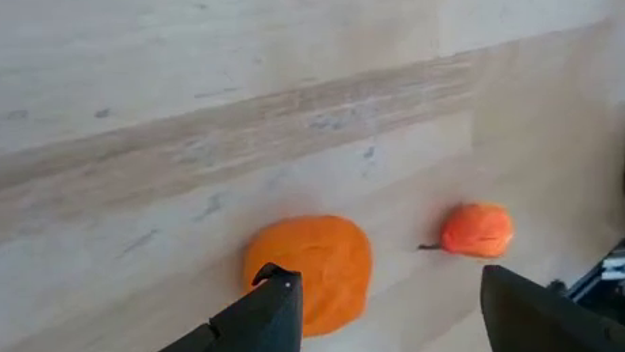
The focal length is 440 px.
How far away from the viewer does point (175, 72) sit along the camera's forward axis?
127 millimetres

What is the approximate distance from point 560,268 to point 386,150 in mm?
200

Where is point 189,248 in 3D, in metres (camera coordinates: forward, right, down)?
(0.137, -0.037, 0.022)

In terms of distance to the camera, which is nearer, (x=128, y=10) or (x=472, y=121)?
(x=128, y=10)

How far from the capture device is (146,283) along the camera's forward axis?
13.1 cm

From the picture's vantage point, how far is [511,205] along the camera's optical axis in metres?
0.240

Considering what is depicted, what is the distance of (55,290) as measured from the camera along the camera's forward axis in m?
0.118

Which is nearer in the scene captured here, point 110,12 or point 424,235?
point 110,12

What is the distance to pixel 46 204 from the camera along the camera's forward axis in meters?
0.114

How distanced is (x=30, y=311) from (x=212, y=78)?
0.257ft

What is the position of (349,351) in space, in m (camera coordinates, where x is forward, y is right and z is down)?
(0.185, 0.016, 0.076)

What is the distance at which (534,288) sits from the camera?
0.278ft

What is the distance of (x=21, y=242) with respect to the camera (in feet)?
0.369

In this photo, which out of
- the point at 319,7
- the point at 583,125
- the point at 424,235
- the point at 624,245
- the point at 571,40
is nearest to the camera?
the point at 319,7

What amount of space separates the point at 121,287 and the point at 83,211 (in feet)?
0.081

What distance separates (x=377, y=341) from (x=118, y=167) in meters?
0.134

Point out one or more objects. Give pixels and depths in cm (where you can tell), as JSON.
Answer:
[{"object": "round orange fruit", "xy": [310, 271]}, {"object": "smaller red-orange fruit", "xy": [477, 229], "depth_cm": 19.4}]

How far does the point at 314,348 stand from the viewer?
6.83 inches
